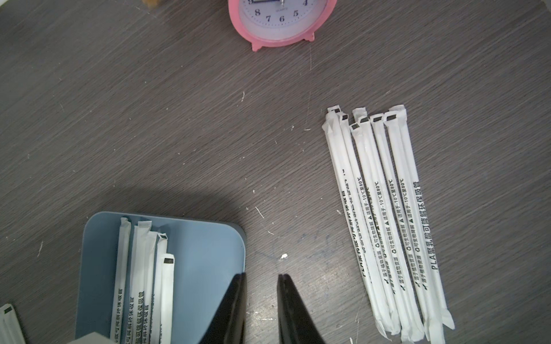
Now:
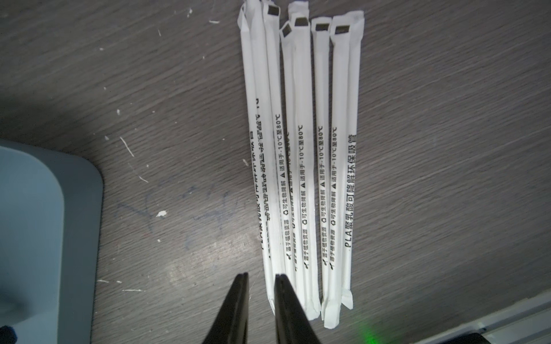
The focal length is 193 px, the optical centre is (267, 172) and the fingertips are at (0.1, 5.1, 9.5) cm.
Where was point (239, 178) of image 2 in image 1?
[335, 224]
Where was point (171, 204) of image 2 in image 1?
[290, 248]
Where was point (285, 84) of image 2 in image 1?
[359, 157]
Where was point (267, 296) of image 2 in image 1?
[375, 318]
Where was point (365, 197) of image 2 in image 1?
[439, 226]
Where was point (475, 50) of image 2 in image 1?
[496, 108]
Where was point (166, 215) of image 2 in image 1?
[287, 256]
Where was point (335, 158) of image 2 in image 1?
[406, 200]
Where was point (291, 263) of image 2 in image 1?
[389, 287]
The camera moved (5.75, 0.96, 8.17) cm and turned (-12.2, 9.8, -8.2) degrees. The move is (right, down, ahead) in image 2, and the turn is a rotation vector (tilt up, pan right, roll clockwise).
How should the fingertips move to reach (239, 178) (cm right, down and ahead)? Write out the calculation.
Match in image 1: (335, 224)
Lens distortion: small
With the camera's turn undone = (335, 224) rotated by (12.2, -9.8, 8.2) degrees = (293, 187)
Parallax in x = 293 - 239 = 54 px
Pixels from centre = 293 - 267 = 26 px
Depth = (focal length * move right - pixels from centre * move ahead) / parallax = (193 * 5.75 - 26 * 8.17) / 54 = (1109.75 - 212.42) / 54 = 897.33 / 54 = 16.6 cm
Right of the camera = (x - centre x) * depth / focal length = (239 - 267) * 16.6 / 193 = -2.4 cm
Down from the camera = (y - centre y) * depth / focal length = (178 - 172) * 16.6 / 193 = 0.5 cm
From the fingertips = (right, down, depth) - fingertips = (-2.4, 0.5, 16.6) - (0.1, 5.1, 9.5) = (-2.5, -4.6, 7.1) cm
Between the fingers? no
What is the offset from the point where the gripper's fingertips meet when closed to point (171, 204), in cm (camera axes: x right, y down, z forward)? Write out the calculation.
Match in image 1: (290, 248)
Lens distortion: small
With the camera's turn undone = (290, 248) rotated by (12.2, -9.8, 8.2) degrees = (249, 204)
Parallax in x = 249 - 171 = 78 px
Pixels from centre = 249 - 267 = -18 px
Depth = (focal length * move right - pixels from centre * move ahead) / parallax = (193 * 5.75 - (-18) * 8.17) / 78 = (1109.75 - (-147.06)) / 78 = 1256.81 / 78 = 16.1 cm
Right of the camera: about -8.1 cm
Down from the camera: about 2.5 cm
From the fingertips = (right, down, depth) - fingertips = (-8.1, 2.5, 16.1) - (0.1, 5.1, 9.5) = (-8.2, -2.6, 6.6) cm
Between the fingers? no
